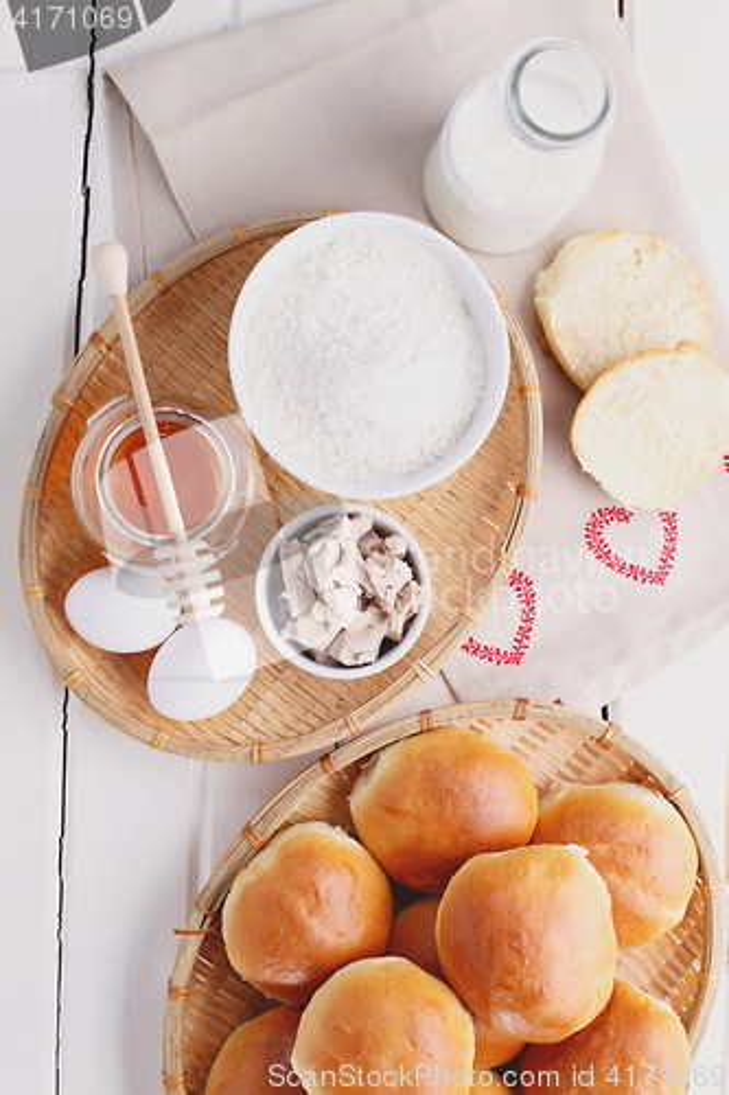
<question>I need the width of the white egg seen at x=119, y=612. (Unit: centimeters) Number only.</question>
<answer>3.7</answer>
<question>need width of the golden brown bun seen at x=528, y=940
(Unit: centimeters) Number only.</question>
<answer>9.3</answer>
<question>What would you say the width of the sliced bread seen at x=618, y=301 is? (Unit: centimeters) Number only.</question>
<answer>9.5</answer>
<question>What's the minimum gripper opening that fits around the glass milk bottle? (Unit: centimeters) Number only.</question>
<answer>7.8</answer>
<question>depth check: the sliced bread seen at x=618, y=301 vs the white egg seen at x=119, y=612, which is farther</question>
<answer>sliced bread</answer>
